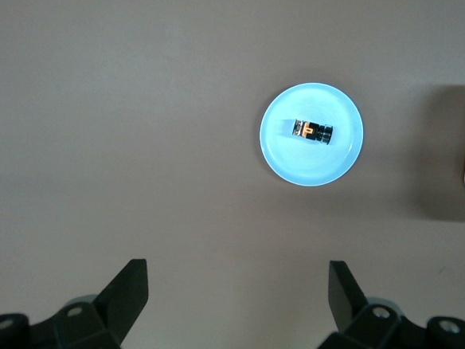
- From the jaws, how far left or right is the blue plate near [305, 162]?
- Estimate: 99mm to the right.
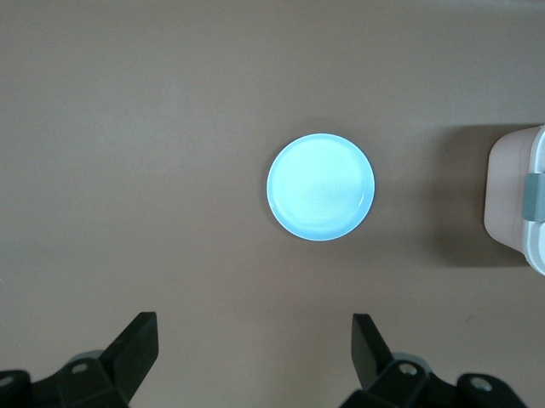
- From the jaws, how far left or right is the blue plate near [320, 182]?
- Estimate: 89mm to the right.
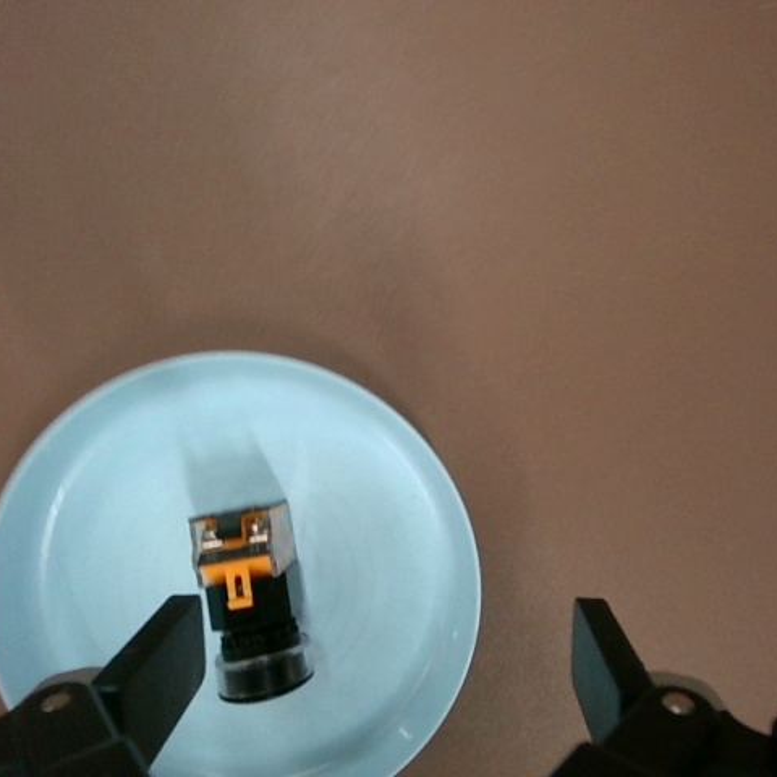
- From the jaws, how far left or right is the blue plate near [86, 549]?
- Estimate: 122mm to the left.
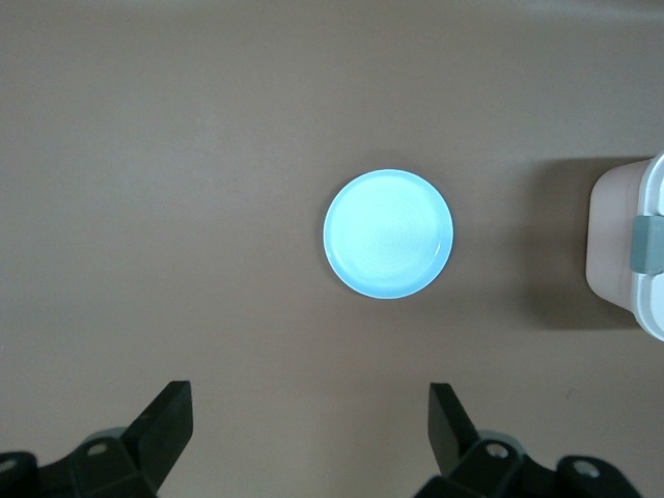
- From the jaws, how far left or right is the blue plate near [388, 232]?
- Estimate: 87mm to the right.
